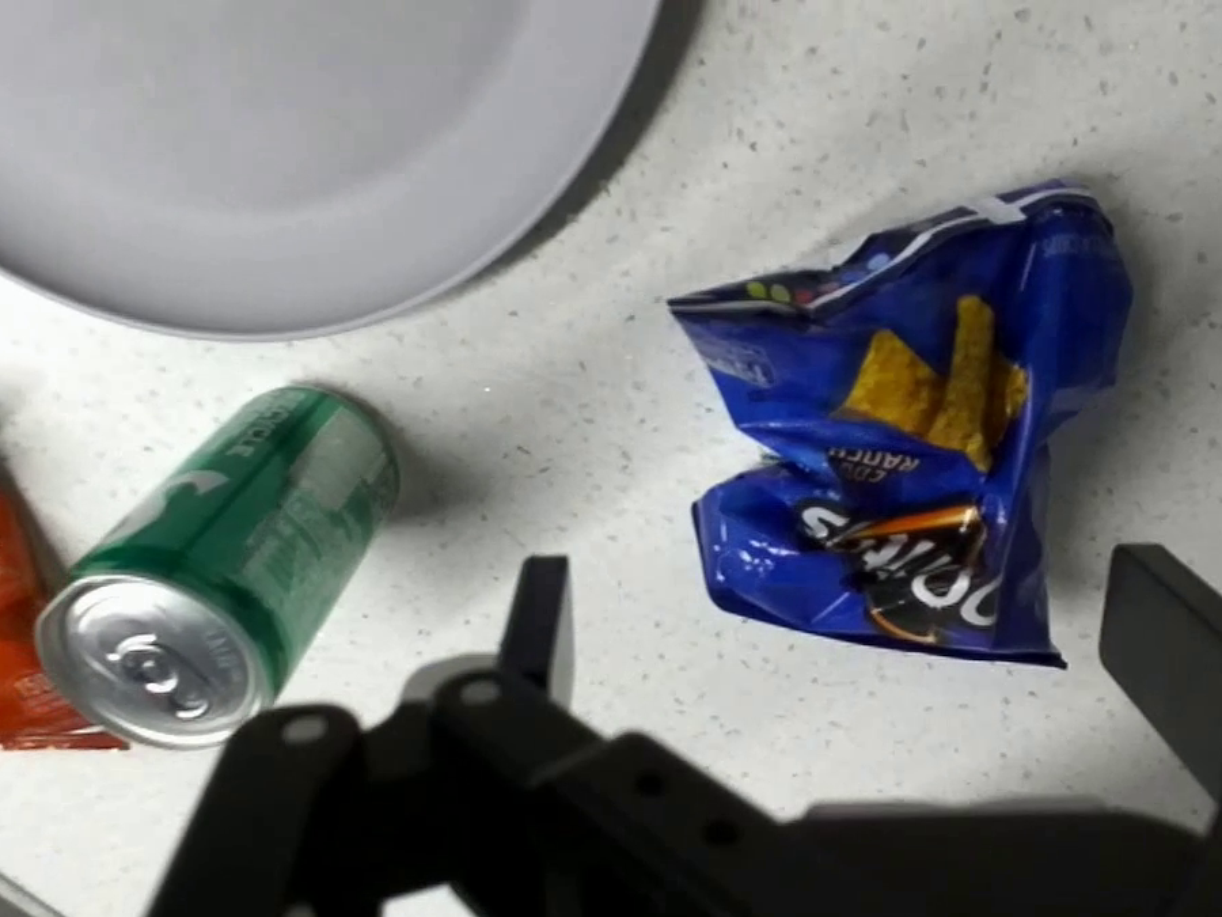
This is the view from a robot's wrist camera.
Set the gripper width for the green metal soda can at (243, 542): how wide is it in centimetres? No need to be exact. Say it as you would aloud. five centimetres
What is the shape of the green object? A cylinder
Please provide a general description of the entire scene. A blue bag of Doritos, a green beverage can and part of a grey plate rest on a pale speckled surface. A portion of a red-orange packet is visible at the left edge. Black gripper parts extend into the lower part of the view.
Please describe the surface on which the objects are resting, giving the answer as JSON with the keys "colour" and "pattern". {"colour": "off-white", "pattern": "small dark speckles"}
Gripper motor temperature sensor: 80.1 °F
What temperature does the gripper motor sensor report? The gripper motor sensor reports a temperature of 80.1 °F.
